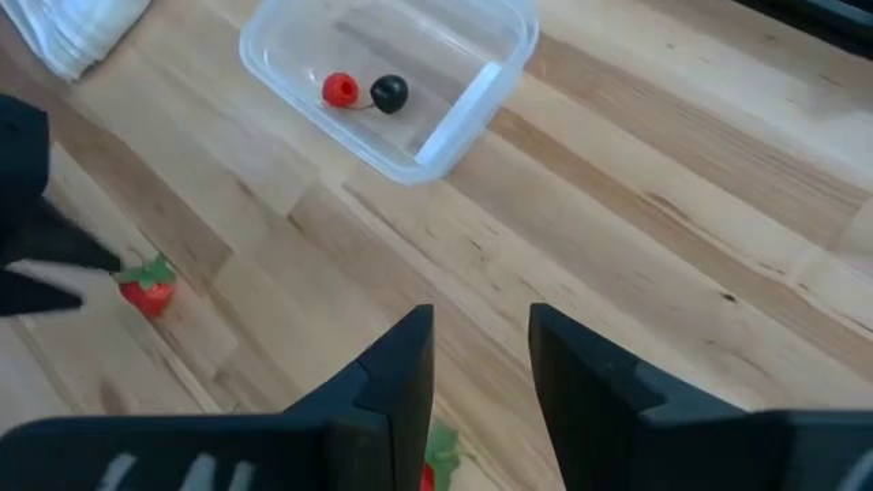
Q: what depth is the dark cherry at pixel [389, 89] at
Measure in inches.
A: 11.3
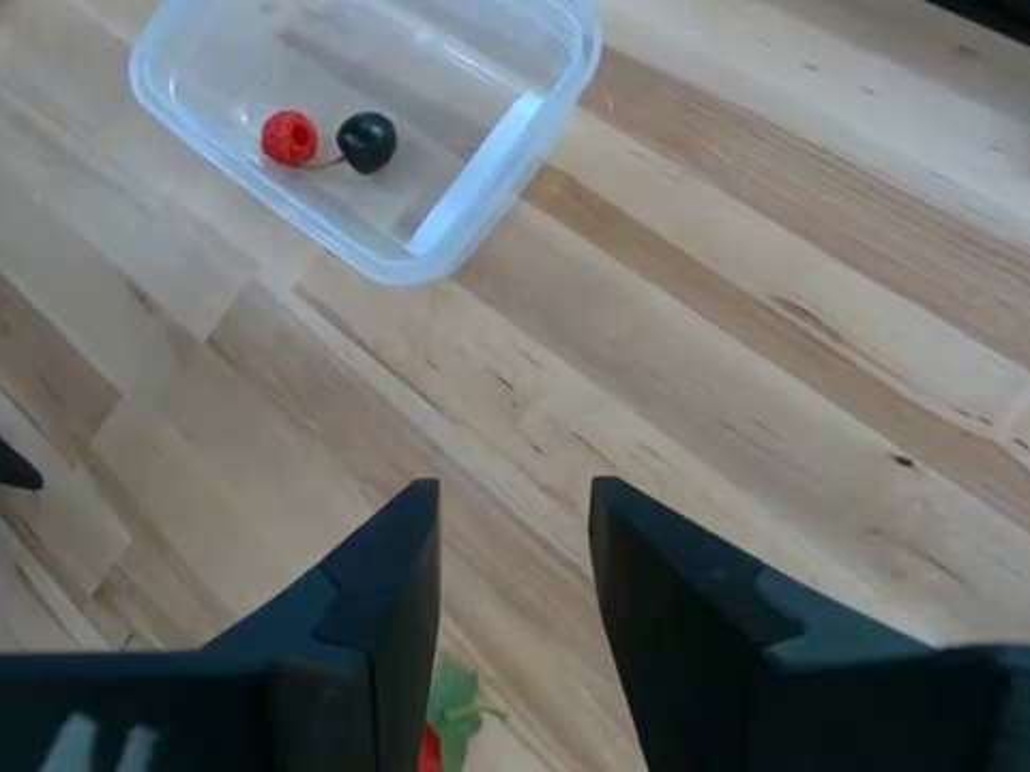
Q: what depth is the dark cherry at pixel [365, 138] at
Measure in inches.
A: 11.3
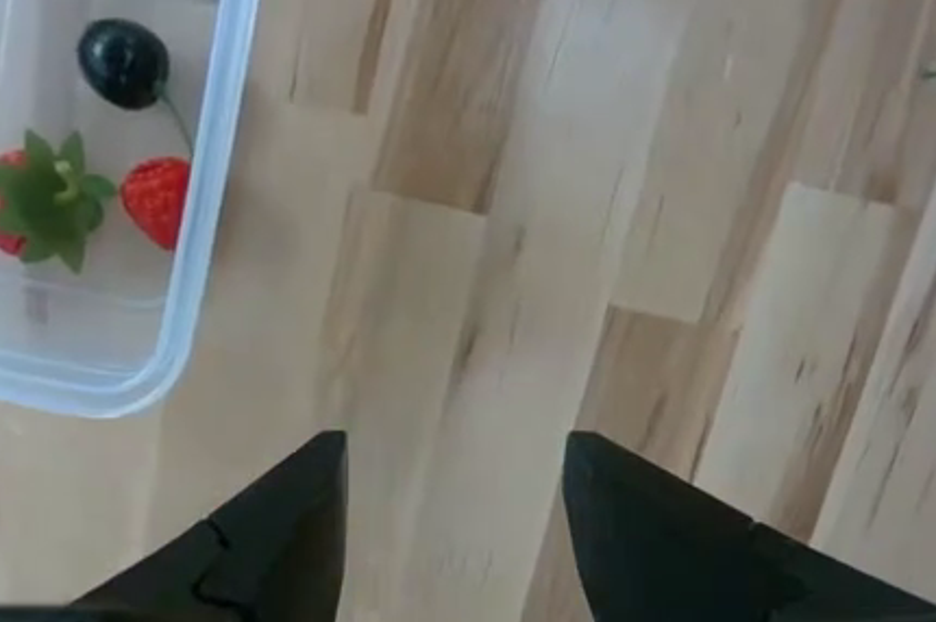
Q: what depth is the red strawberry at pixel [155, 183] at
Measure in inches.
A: 8.2
